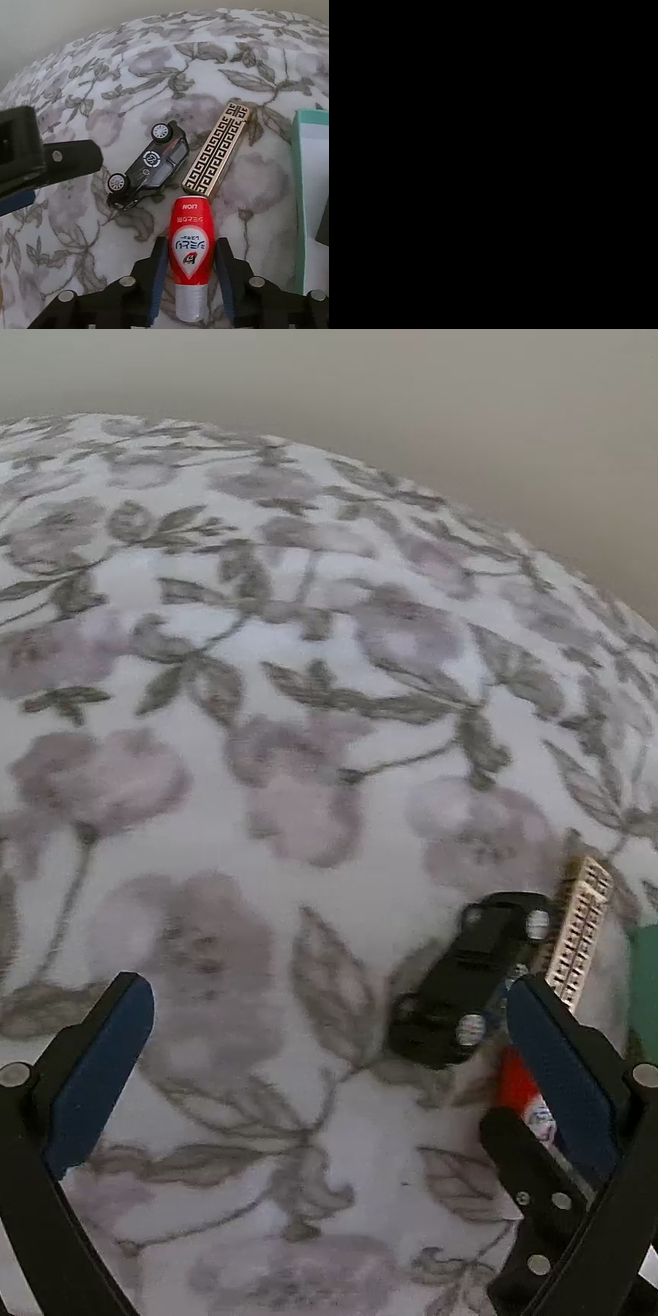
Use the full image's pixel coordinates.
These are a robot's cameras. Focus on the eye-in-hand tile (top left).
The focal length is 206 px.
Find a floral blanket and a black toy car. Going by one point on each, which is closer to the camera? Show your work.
Floral blanket: pixel (219, 63), depth ~ 19.2 cm
Black toy car: pixel (148, 167), depth ~ 12.8 cm
Compare the depths: 12.8 < 19.2
Closer to the camera: black toy car
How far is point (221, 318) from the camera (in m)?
0.109
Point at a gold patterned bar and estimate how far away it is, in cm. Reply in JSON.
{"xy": [215, 148], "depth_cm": 13.8}
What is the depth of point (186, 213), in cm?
11.7
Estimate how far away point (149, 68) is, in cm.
20.9
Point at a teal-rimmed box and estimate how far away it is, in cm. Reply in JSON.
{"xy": [299, 170], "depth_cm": 10.9}
